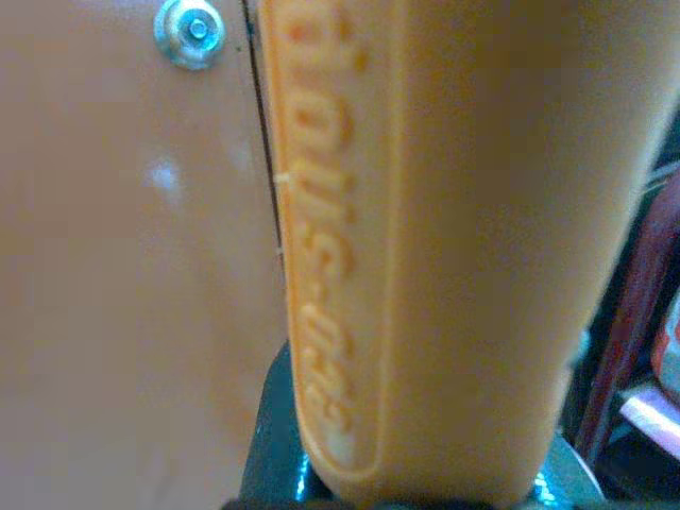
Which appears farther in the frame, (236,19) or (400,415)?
(236,19)

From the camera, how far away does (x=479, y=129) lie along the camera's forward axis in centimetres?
4.7

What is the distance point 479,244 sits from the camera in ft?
0.172

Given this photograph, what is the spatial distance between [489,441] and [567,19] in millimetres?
56

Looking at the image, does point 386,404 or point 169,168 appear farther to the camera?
point 169,168

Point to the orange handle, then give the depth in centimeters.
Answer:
(445, 244), 5.3 centimeters

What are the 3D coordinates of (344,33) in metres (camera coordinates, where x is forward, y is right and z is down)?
(0.048, 0.000, -0.024)

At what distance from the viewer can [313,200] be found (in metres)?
0.060

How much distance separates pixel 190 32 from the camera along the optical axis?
0.397m

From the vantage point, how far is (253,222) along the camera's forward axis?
1.633ft

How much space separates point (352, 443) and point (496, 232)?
4.1 cm

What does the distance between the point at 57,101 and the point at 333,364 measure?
0.427 meters

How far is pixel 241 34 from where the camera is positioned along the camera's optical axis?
414mm

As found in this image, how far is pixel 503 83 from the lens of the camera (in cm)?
4.5

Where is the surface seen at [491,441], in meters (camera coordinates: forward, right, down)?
(0.065, 0.022, 0.028)

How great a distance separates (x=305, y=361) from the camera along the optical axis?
0.072 meters

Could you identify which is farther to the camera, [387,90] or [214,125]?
[214,125]

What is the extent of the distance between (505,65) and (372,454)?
0.187ft
